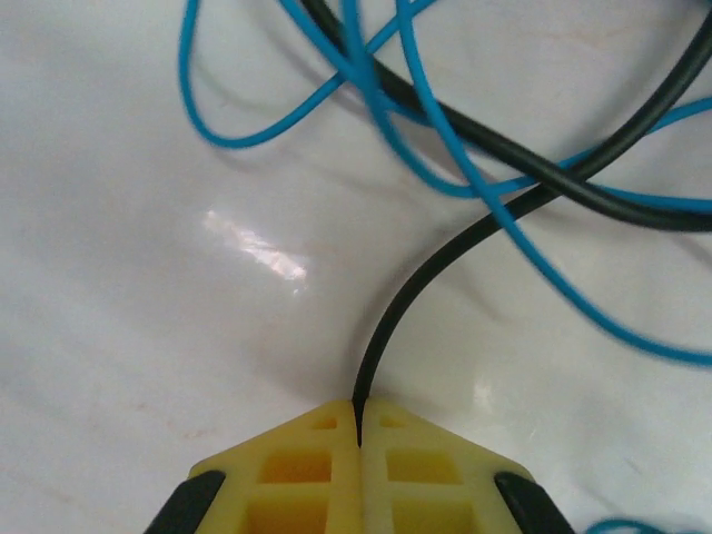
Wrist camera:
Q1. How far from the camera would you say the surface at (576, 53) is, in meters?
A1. 0.066

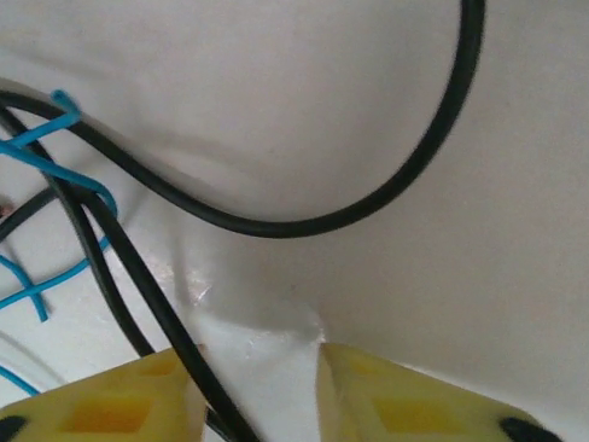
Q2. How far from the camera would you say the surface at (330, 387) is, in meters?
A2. 0.082

